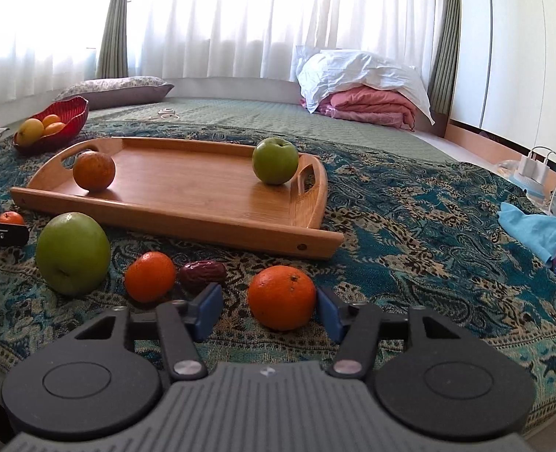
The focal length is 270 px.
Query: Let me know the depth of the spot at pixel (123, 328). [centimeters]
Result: 7.1
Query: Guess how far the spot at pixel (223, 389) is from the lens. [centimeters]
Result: 4.9
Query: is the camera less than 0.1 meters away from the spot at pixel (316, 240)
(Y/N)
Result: N
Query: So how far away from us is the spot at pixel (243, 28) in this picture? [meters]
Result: 1.367
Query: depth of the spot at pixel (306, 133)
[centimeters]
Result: 74.8
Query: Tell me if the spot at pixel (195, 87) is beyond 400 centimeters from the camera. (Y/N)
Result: N
